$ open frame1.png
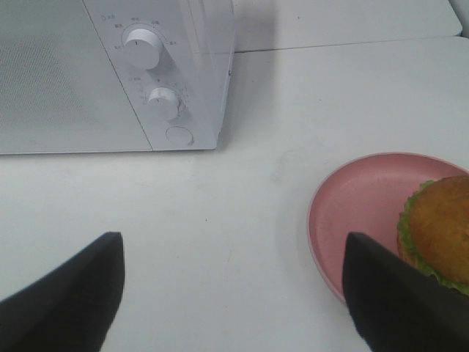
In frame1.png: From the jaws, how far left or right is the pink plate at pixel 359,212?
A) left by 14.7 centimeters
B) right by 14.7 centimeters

B)

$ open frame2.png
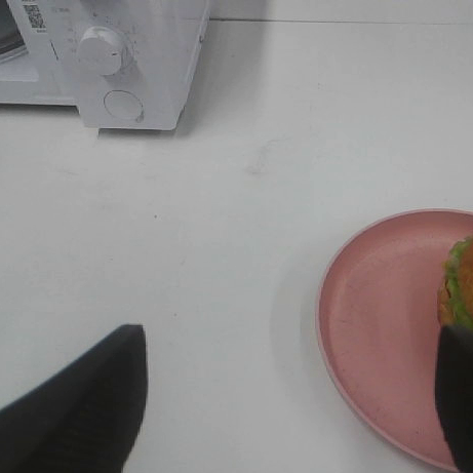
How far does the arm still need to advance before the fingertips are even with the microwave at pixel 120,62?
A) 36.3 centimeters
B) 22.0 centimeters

A)

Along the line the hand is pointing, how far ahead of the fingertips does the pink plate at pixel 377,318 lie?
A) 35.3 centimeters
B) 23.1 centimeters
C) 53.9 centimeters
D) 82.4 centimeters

B)

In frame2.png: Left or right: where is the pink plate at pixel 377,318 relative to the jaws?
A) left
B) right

B)

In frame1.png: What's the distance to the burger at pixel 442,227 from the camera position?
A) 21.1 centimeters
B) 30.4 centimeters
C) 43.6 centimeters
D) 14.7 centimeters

B)

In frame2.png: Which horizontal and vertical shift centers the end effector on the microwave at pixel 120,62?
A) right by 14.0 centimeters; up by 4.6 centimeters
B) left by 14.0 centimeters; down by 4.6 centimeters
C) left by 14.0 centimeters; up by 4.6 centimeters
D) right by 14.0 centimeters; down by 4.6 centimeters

C)

